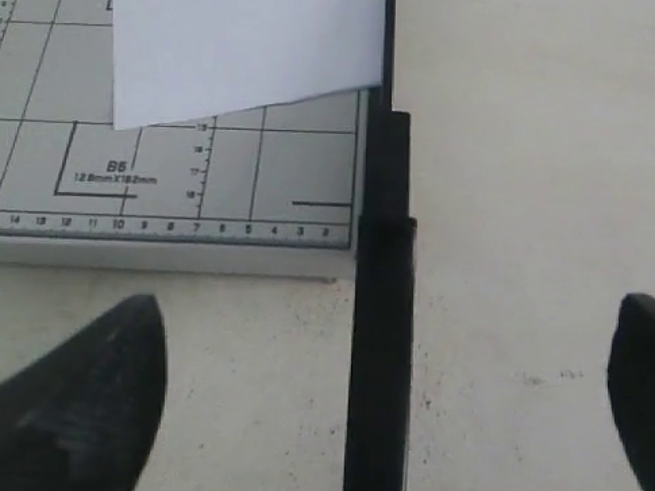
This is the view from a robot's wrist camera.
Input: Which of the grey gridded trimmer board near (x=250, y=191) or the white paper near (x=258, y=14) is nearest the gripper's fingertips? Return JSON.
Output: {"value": "grey gridded trimmer board"}
